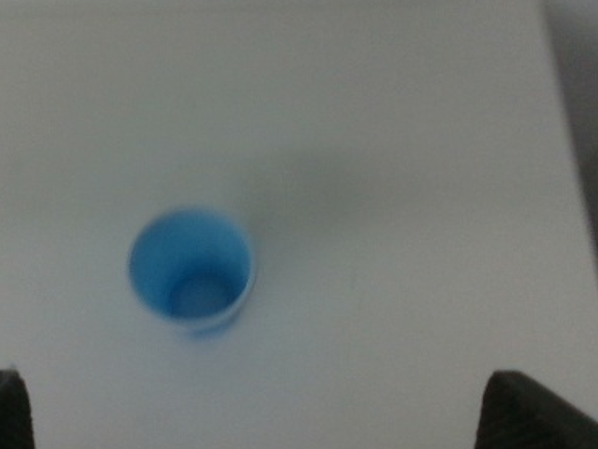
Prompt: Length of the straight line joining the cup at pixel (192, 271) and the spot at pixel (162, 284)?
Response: 2.4 centimeters

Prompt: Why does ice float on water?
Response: Ice floats because it is less dense than liquid water.

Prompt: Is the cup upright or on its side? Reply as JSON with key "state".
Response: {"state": "upright"}

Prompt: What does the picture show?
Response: A blue cup stands on a pale, plain surface, with dark gripper fingertips at the bottom corners.

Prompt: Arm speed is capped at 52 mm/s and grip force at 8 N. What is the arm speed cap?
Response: The arm speed is capped at 52 mm/s.

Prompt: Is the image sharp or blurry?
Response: Blurry and rather dim

